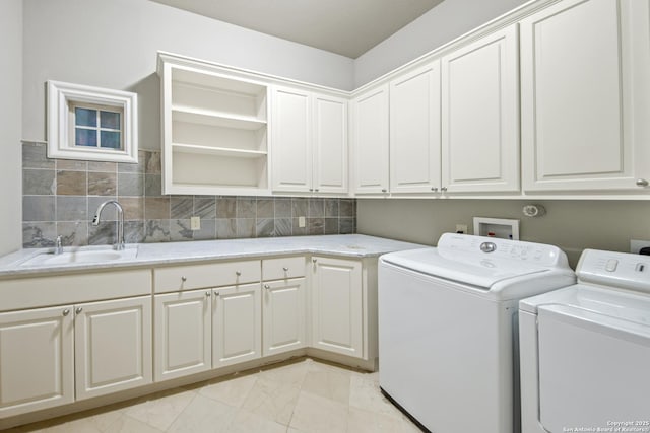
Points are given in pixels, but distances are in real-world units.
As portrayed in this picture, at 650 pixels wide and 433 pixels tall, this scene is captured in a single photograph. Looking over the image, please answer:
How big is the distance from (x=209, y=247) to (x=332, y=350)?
116 cm

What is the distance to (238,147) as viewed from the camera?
2.69 meters

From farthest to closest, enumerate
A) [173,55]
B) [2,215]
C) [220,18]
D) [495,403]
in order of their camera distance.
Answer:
[220,18] → [173,55] → [2,215] → [495,403]

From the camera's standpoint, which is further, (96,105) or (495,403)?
(96,105)

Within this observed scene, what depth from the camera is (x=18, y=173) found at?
198cm

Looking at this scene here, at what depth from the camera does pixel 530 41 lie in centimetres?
151

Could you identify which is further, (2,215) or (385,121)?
(385,121)

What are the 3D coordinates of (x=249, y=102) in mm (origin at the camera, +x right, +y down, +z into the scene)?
(-667, -1002, 2693)

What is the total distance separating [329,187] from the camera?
9.04ft

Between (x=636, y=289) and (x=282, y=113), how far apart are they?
2.34 metres

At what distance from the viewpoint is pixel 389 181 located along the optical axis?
2.42m

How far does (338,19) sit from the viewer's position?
259cm

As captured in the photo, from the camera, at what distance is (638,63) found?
3.89ft

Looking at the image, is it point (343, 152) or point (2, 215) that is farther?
point (343, 152)

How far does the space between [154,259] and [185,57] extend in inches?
55.9

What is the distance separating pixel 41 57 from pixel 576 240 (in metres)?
3.48

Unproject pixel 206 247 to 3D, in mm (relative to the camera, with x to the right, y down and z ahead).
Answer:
(-856, 228, 2211)

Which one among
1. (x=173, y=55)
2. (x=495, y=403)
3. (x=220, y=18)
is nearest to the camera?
(x=495, y=403)

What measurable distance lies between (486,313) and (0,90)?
110 inches

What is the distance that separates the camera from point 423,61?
208 cm

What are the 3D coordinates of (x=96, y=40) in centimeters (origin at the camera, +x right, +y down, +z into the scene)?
(-165, -128, 221)

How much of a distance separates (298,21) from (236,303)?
2.35m

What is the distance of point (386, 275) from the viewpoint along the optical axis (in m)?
1.81
